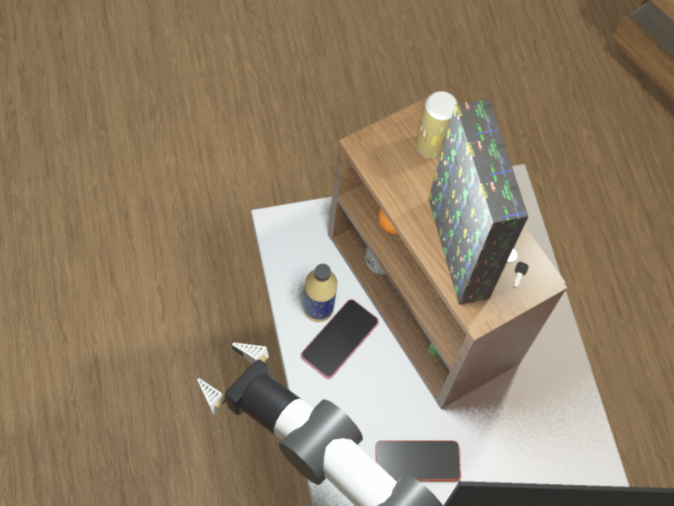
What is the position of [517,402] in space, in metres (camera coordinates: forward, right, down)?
(2.158, 0.340, 0.282)

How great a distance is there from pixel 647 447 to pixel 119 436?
132.7 centimetres

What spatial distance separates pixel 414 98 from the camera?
10.814 ft

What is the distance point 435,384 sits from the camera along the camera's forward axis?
214.6cm

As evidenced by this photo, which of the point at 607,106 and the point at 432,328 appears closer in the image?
the point at 432,328

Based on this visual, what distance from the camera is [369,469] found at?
1.780 m

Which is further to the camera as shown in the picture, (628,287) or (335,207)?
(628,287)

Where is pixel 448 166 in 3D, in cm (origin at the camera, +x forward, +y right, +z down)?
(173.8, 16.9, -13.1)

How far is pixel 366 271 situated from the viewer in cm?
223.3

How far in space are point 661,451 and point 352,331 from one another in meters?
1.121

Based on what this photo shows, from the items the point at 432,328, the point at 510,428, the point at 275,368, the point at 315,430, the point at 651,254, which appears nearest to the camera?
the point at 315,430

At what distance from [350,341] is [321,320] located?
6.9 cm

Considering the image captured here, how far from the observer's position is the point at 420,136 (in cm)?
190.0

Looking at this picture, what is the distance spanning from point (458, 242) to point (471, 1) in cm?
186.0

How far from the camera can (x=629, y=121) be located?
330.6cm

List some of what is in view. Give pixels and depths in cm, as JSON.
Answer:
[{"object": "box", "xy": [476, 201], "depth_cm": 162.2}]

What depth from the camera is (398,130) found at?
77.17 inches

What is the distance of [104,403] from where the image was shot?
286.6 centimetres
